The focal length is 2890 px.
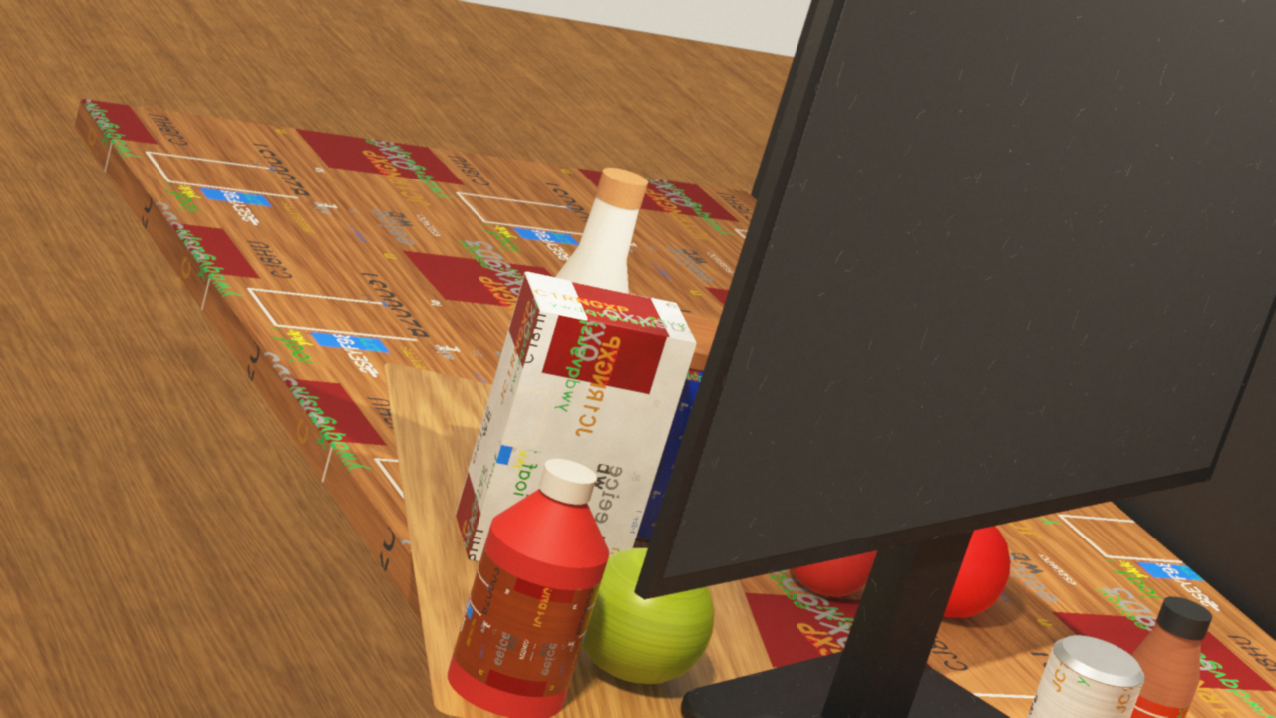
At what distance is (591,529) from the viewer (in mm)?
1615

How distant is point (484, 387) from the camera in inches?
82.53

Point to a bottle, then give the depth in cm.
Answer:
[1171, 659], 169.5 cm

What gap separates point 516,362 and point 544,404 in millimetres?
32

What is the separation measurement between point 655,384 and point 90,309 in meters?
2.550

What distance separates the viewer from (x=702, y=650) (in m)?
1.699

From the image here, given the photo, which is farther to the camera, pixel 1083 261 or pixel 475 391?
pixel 475 391

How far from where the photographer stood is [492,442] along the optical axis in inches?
71.06

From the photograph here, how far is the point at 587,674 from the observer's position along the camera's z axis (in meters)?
1.707

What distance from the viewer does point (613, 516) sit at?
181.5 centimetres

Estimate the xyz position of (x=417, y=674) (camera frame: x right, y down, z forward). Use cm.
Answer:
(-26.1, 37.3, 342.3)

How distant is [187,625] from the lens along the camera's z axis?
337.3 cm

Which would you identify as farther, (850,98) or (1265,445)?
(1265,445)

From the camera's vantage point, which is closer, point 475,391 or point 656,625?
point 656,625

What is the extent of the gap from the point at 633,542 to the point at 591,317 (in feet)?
0.510

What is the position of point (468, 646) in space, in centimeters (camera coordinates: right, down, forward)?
(-9.6, 16.2, 162.9)

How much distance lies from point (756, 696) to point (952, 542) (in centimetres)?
14.9

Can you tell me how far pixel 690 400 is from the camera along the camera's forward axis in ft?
6.148
